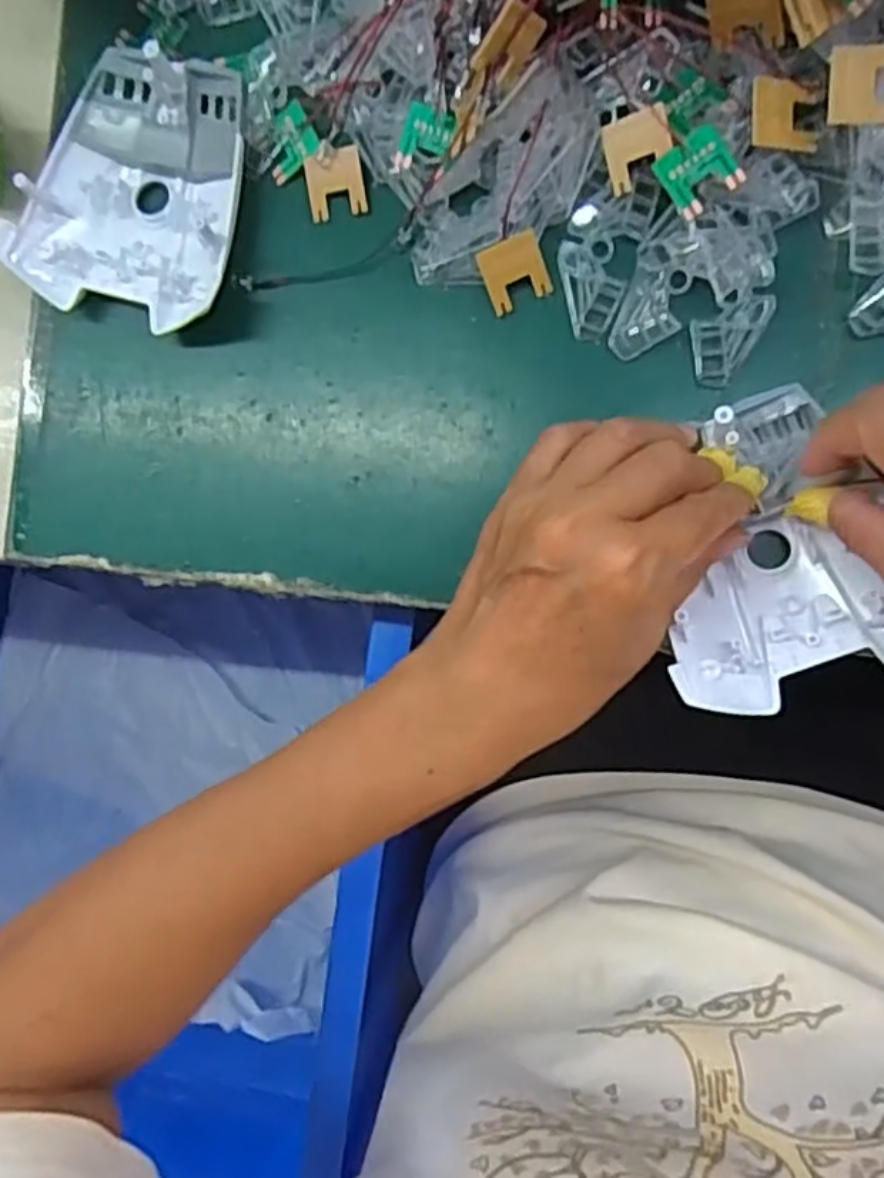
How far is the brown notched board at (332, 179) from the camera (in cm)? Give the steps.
Endpoints: (346, 145), (358, 215)
True size ≈ 3.0 cm
Size in the image = sqrt((358 - 346)^2 + (215 - 145)^2) = 71 px
Focal length ≈ 840 px
Distance from the camera = focal length * true size / size in the image = 840 * 3.0 / 71 = 35.5 cm
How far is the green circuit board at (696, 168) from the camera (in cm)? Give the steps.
Endpoints: (666, 193), (728, 145)
True size ≈ 2.9 cm
Size in the image = sqrt((728 - 666)^2 + (193 - 145)^2) = 78 px
Distance from the camera = focal length * true size / size in the image = 840 * 2.9 / 78 = 31.2 cm
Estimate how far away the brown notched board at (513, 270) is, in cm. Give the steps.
Endpoints: (485, 248), (509, 314)
True size ≈ 2.8 cm
Size in the image = sqrt((509 - 485)^2 + (314 - 248)^2) = 70 px
Distance from the camera = focal length * true size / size in the image = 840 * 2.8 / 70 = 33.6 cm
